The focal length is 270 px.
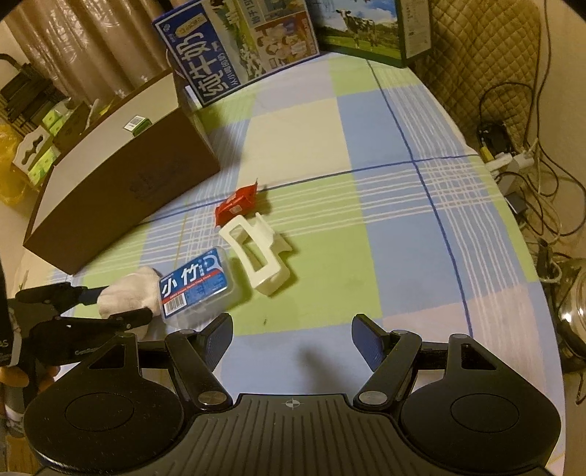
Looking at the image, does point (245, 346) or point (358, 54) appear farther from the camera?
point (358, 54)

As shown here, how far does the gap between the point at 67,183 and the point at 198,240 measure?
1.410 feet

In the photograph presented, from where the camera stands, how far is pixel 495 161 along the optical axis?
1.789 ft

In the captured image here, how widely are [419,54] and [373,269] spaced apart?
0.455m

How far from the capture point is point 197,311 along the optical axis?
25.0 cm

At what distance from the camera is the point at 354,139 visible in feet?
1.082

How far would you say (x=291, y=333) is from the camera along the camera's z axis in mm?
235

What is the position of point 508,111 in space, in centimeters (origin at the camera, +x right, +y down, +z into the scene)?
(61.9, -40.6, 52.3)

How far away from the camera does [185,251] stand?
0.320 metres

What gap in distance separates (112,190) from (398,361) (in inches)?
14.96

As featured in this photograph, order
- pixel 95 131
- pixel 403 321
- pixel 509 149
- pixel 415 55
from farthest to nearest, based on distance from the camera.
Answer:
pixel 509 149, pixel 95 131, pixel 415 55, pixel 403 321

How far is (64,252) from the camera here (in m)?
0.332

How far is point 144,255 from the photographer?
1.119 ft

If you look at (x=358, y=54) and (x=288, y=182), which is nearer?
(x=288, y=182)

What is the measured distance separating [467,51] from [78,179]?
96.7 cm

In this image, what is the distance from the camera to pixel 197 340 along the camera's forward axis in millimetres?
95

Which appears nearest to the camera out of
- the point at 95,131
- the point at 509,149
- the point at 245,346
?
the point at 245,346

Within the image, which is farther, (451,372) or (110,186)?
(110,186)

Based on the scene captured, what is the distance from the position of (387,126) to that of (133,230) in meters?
0.402

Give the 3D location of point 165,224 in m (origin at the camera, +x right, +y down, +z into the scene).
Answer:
(-0.179, -0.040, 0.356)

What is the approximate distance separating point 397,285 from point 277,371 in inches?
5.07

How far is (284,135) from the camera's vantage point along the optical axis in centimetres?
37.0

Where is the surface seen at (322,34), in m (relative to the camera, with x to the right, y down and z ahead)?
(0.063, -0.471, 0.449)
